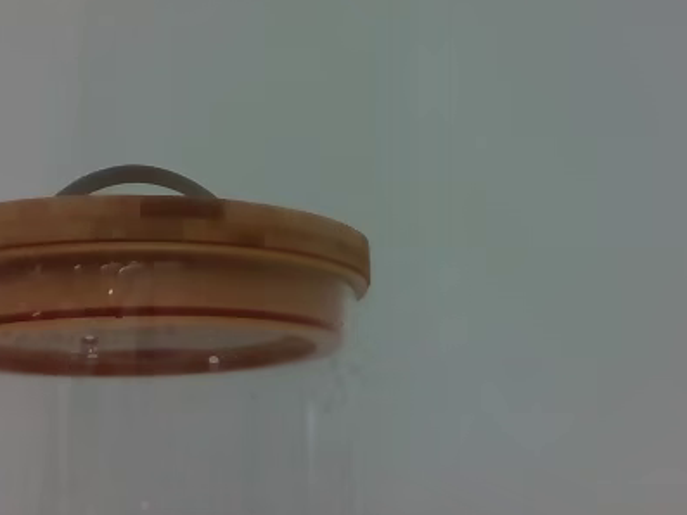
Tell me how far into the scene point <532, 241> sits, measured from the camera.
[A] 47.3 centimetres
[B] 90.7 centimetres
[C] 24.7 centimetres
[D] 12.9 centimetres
[A]
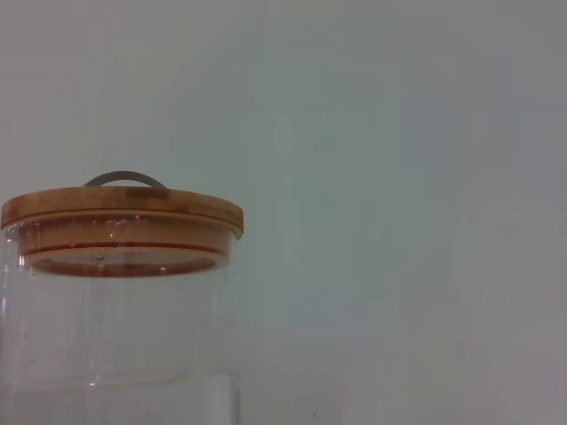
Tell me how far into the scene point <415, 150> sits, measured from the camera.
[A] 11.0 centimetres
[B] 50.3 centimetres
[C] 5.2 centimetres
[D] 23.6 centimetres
[B]
